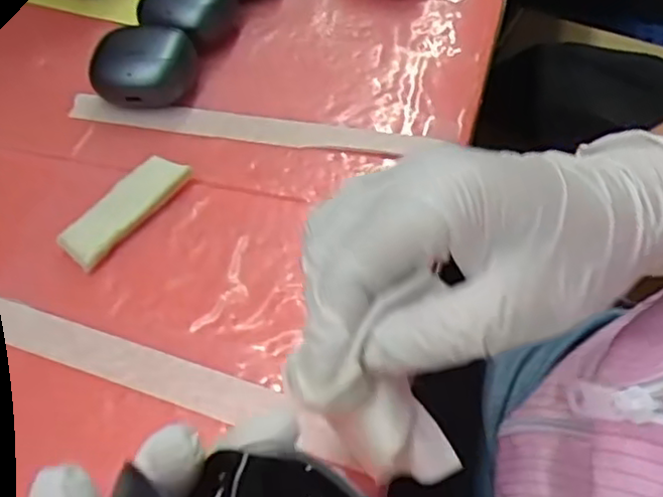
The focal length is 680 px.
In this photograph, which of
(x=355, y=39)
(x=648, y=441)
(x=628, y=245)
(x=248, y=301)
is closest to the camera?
(x=648, y=441)

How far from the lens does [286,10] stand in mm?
423

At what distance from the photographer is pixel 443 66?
39.3cm

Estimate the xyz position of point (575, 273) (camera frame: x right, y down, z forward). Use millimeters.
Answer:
(73, 7, 204)

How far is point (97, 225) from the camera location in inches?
12.79

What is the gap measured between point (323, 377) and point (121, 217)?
171 millimetres

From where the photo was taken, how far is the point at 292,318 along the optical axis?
0.996 ft

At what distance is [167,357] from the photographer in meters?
0.294

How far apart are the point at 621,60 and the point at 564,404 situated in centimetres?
41.9

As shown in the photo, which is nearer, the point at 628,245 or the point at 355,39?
the point at 628,245

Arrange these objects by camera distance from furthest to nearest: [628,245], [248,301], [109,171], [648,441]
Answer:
[109,171], [248,301], [628,245], [648,441]

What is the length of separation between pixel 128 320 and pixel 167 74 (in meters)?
0.140

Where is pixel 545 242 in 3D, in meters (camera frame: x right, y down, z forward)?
(0.062, -0.002, 0.199)

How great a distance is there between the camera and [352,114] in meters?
0.370

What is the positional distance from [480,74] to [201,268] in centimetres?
19.6

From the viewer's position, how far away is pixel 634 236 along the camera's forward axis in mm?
213

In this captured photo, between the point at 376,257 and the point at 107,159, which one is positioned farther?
the point at 107,159

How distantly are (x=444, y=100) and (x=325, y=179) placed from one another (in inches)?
3.35

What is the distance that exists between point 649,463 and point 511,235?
73mm

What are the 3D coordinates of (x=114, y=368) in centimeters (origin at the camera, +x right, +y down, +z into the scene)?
(-9.3, 5.1, 29.3)

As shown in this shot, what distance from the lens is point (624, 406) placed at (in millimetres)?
191

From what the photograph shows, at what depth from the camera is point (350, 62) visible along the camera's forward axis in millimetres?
394
